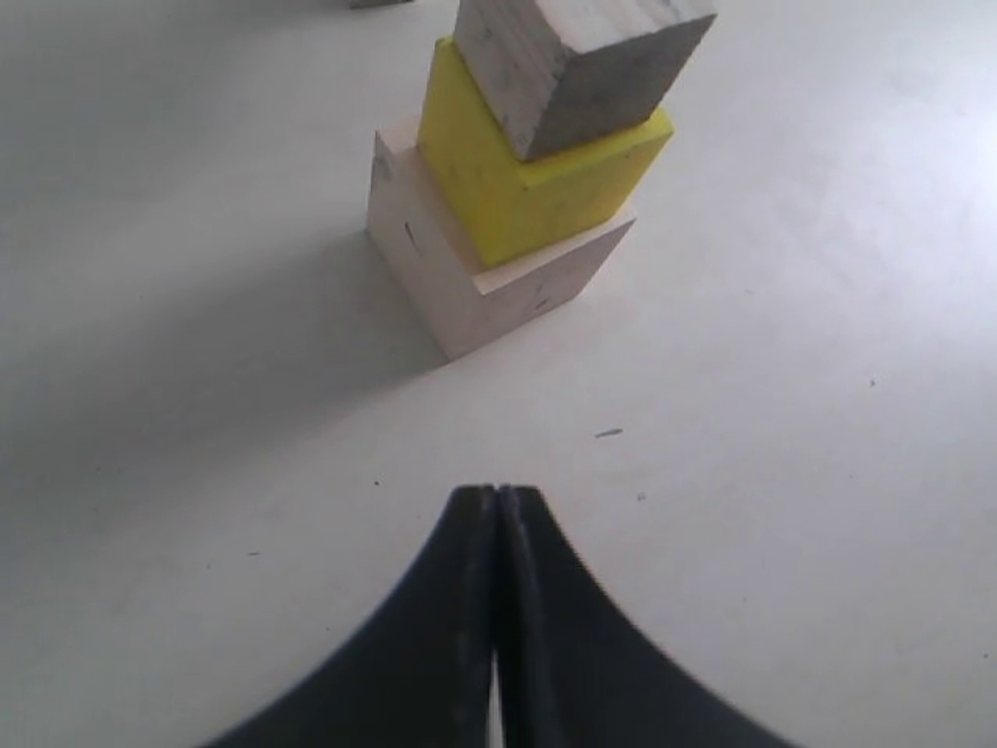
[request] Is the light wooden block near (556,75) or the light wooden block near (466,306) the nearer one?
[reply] The light wooden block near (556,75).
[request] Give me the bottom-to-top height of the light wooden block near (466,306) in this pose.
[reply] 3.3 inches.
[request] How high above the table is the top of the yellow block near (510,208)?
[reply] 5.5 inches.
